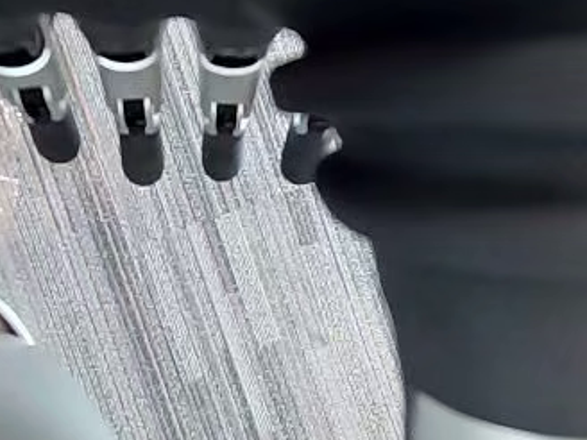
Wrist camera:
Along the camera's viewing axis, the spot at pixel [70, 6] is 3 inches out.
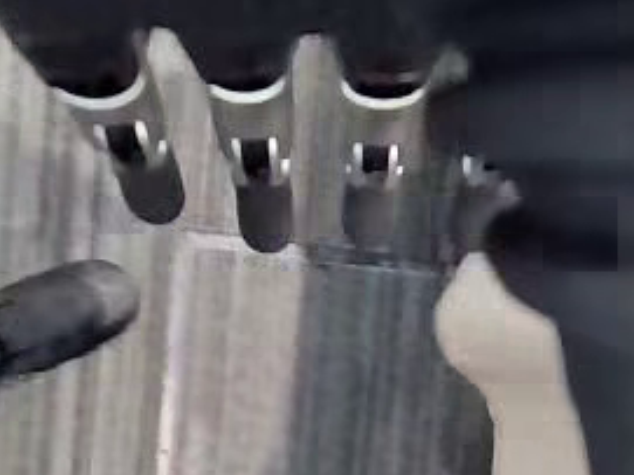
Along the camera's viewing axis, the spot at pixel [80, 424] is 20 inches out.
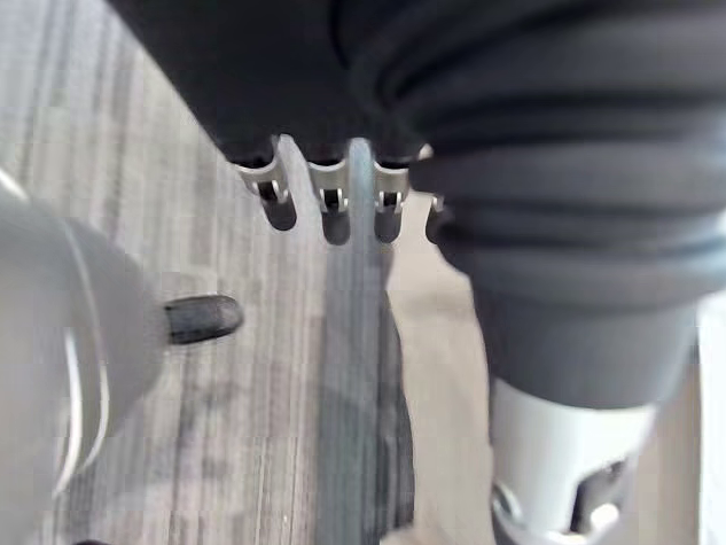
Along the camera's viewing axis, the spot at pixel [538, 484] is 3 inches out.
